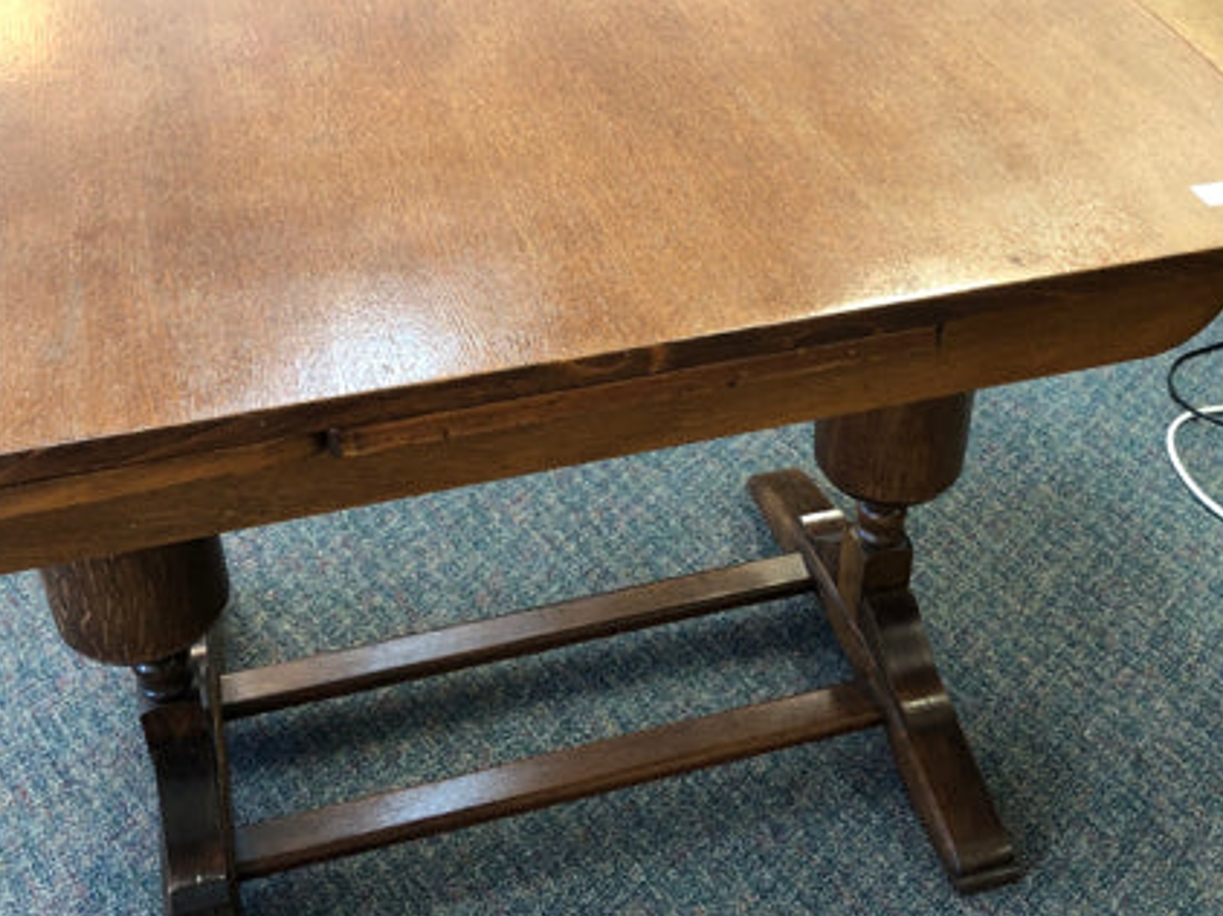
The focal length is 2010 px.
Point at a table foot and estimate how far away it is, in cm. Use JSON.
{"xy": [894, 668], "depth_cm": 198.0}
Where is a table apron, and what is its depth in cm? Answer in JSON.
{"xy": [531, 433], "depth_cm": 145.5}
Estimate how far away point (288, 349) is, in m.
1.359
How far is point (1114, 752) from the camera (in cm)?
201.8
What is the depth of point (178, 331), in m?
1.366
